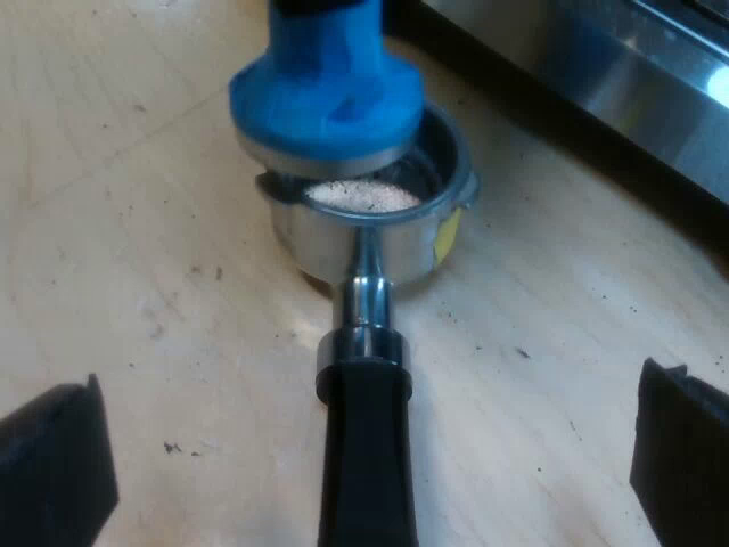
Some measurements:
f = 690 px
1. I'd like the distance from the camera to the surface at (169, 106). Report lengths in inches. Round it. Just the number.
10
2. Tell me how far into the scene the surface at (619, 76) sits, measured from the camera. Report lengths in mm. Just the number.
224
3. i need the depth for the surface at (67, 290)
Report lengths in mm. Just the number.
211
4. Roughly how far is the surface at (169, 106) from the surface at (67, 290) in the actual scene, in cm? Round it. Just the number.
8
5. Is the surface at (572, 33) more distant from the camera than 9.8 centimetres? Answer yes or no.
yes
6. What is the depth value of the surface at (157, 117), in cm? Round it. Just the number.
25
